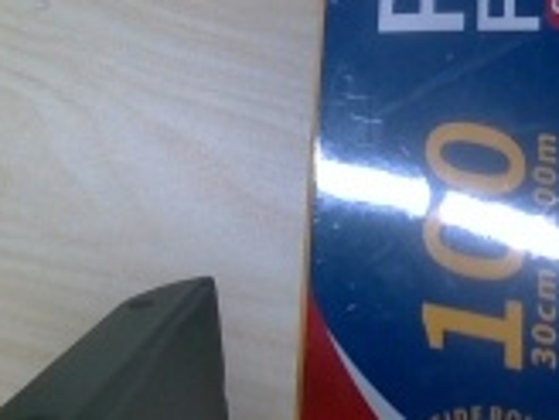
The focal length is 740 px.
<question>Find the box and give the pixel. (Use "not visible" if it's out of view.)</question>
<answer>(489, 117)</answer>
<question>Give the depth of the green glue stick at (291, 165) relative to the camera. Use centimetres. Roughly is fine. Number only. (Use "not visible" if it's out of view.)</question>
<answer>not visible</answer>
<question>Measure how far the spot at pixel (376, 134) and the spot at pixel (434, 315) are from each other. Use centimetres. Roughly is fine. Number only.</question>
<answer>3</answer>
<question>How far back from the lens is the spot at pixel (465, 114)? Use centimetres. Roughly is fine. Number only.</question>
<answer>11</answer>
